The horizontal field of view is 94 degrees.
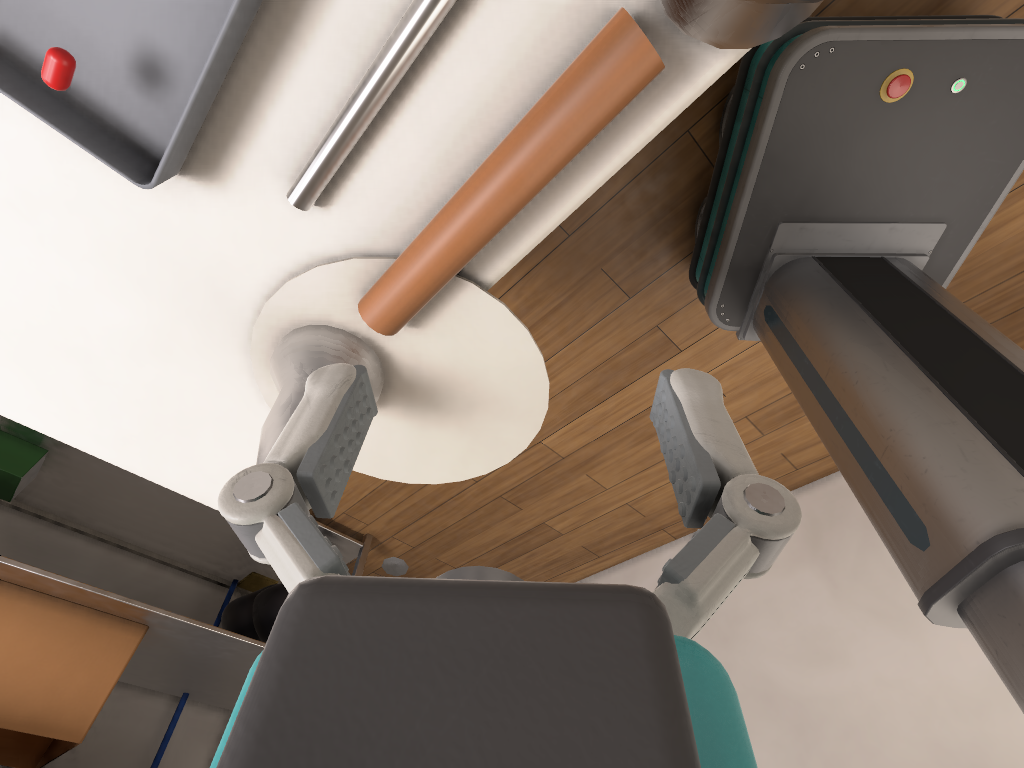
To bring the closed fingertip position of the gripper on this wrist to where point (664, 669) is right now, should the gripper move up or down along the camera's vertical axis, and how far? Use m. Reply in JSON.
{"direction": "down", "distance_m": 0.019}

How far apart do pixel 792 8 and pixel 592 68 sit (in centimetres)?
9.0

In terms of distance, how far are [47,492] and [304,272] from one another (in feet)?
8.07

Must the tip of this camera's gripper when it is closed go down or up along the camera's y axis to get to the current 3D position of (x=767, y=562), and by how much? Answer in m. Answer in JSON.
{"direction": "down", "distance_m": 0.031}

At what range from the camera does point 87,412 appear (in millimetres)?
469

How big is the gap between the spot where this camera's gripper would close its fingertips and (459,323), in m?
0.26

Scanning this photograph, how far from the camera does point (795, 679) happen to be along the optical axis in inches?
60.94

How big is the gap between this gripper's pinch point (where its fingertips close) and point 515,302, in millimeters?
1286

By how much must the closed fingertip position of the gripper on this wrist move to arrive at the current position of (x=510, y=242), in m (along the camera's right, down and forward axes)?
(-0.001, -0.101, 0.218)

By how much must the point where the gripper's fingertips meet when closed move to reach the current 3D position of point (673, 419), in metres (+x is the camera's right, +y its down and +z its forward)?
(0.035, 0.007, -0.016)

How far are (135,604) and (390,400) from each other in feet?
5.41

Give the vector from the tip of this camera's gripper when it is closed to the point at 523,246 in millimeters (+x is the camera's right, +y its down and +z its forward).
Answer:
(8, -99, 221)

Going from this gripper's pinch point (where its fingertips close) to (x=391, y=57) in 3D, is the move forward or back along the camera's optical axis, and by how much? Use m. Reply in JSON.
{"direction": "forward", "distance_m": 0.136}

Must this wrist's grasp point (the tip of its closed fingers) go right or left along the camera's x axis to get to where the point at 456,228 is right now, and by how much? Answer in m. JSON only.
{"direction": "left", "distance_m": 0.035}

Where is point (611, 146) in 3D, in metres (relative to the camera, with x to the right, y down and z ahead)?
(0.061, -0.146, 0.295)

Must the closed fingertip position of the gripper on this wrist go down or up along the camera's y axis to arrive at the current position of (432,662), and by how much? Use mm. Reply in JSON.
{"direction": "down", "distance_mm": 19}

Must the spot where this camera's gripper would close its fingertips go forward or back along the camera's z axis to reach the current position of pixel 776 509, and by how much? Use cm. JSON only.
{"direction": "back", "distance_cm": 3.8}

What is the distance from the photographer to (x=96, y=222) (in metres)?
0.34

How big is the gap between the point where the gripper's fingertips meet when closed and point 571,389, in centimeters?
148.7

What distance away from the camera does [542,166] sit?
10.68 inches
